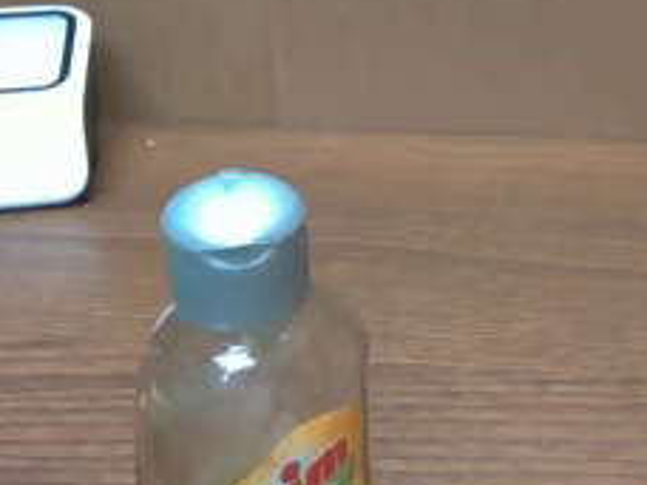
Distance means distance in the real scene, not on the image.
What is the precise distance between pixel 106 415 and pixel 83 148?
0.202 metres

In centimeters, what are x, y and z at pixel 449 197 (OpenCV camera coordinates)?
(7.7, -2.7, 54.7)

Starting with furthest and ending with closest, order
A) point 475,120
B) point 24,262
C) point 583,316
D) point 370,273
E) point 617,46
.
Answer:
point 475,120 > point 617,46 > point 24,262 > point 370,273 > point 583,316

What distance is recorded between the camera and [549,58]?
582mm

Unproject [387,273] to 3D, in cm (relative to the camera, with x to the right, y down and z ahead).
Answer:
(3.4, 1.6, 47.6)

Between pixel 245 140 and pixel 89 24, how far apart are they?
0.406ft

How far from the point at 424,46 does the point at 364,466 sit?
40.4 cm

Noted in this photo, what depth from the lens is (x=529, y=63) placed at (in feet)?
1.927

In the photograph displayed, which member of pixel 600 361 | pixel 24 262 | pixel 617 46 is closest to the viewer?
pixel 600 361

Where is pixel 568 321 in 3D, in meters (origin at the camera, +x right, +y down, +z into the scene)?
(0.117, 0.038, 0.430)

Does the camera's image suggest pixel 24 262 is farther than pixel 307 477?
Yes

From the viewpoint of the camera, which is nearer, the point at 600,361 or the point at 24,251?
the point at 600,361

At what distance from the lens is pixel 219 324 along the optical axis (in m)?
0.206

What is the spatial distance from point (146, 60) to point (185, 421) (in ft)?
1.564

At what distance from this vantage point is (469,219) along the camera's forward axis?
1.711 feet

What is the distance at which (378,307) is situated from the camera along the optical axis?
17.74 inches

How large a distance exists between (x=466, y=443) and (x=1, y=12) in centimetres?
41.4

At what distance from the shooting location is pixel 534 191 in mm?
545

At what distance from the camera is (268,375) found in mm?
211

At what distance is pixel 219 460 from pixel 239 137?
443mm

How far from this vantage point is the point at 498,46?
0.587 m

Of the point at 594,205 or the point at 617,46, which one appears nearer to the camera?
the point at 594,205

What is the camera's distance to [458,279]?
0.469 meters
